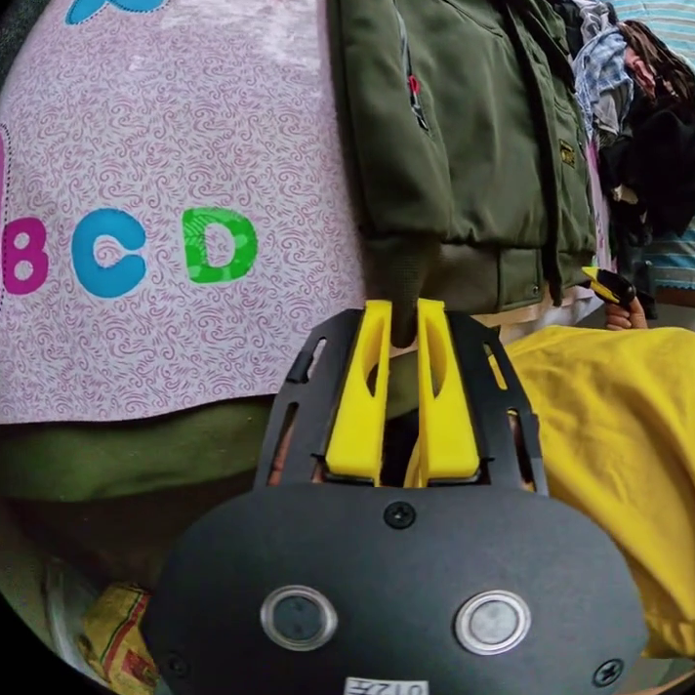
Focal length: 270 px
is pixel (334, 406) closer than 3 cm to the camera
Reply YES or NO.
Answer:
NO
what is distance between pixel (361, 123) and pixel (544, 102)
Report lengths in centimeters.
Answer:
27.1
need distance pixel (361, 402) to pixel (295, 519)
Report lengths in centimeters.
Answer:
3.8
Which is the far one, pixel (295, 519) or pixel (544, 102)?
Answer:
pixel (544, 102)
Looking at this photo, what's the depth of pixel (474, 220)? Report lengths in centimeters.
Answer:
18.5
Of pixel (361, 123) and pixel (458, 409), which lies nearer to the camera?
Answer:
pixel (458, 409)
